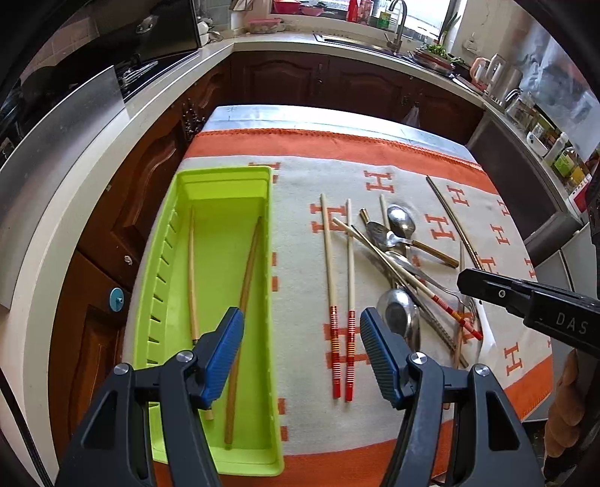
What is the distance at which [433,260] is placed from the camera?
0.870 feet

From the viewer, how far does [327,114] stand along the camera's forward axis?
42.9 cm

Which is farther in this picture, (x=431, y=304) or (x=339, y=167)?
(x=339, y=167)

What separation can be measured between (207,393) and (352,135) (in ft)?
1.45

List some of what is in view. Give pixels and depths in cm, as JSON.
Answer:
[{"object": "lime-green tray", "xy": [221, 179], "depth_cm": 25.5}, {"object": "white countertop", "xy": [149, 112], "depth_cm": 25.4}]

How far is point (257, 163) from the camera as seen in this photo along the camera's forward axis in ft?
1.04

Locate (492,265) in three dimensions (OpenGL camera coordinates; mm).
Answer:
(312, -18, -275)

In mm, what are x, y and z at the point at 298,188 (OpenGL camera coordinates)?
(-1, 87, -298)

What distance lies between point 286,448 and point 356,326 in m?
0.14

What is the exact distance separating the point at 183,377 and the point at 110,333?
0.32 metres

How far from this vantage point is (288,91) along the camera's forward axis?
28.51 inches

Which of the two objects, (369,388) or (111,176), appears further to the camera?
(111,176)

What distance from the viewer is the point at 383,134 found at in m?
0.41

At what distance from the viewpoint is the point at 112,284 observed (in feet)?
0.83

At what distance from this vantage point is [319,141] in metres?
0.36

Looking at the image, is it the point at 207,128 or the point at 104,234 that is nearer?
the point at 104,234

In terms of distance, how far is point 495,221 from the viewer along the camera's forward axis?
0.33 m

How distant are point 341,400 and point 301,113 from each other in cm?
49.3
